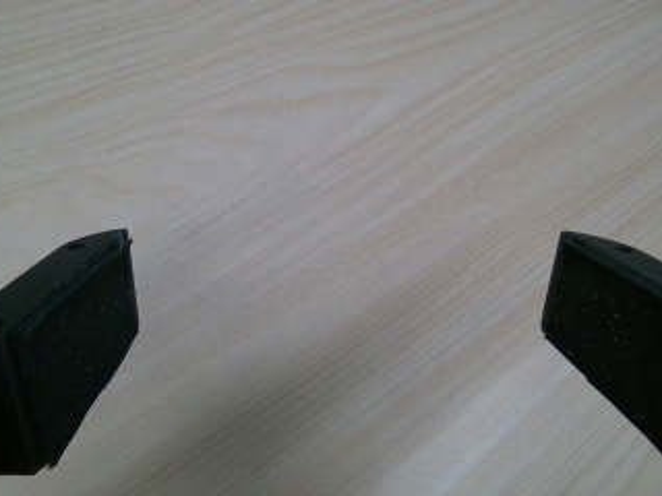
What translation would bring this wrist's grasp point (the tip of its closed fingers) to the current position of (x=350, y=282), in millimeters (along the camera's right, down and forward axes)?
(2, 10, 43)

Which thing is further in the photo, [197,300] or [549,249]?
[549,249]

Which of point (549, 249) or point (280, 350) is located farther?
point (549, 249)

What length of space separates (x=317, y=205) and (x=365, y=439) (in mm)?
80

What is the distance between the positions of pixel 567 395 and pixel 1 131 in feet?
0.702

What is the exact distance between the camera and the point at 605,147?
0.695 feet

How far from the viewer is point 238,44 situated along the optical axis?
7.46 inches

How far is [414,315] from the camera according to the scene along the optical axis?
6.09 inches

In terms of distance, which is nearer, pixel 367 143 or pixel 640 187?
pixel 367 143

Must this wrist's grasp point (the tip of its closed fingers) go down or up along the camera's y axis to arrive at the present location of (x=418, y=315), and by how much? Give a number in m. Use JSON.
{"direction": "down", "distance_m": 0.021}

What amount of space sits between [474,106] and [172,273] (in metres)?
0.150

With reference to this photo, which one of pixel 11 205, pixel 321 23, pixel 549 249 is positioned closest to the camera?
pixel 11 205

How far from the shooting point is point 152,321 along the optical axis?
0.134m

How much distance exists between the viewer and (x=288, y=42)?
0.644ft

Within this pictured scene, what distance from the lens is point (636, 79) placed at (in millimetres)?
240

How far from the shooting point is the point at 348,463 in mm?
130

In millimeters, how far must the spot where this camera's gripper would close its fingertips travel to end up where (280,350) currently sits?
45

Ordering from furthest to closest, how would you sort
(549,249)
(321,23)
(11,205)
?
(321,23)
(549,249)
(11,205)

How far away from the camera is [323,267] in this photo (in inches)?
6.08

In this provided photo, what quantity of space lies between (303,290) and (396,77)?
111 millimetres

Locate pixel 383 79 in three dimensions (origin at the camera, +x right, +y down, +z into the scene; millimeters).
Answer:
(23, -74, 199)

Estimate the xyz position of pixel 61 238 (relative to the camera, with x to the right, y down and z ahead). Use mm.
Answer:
(-86, -3, 138)

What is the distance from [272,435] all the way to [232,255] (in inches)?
2.27

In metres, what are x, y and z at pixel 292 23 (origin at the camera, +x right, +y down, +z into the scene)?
(-0.017, -0.101, 0.202)

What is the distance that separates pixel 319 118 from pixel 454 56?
0.081 m

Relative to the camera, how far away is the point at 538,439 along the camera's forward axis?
0.478ft

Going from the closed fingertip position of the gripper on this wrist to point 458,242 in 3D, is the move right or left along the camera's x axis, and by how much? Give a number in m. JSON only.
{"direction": "right", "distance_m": 0.043}
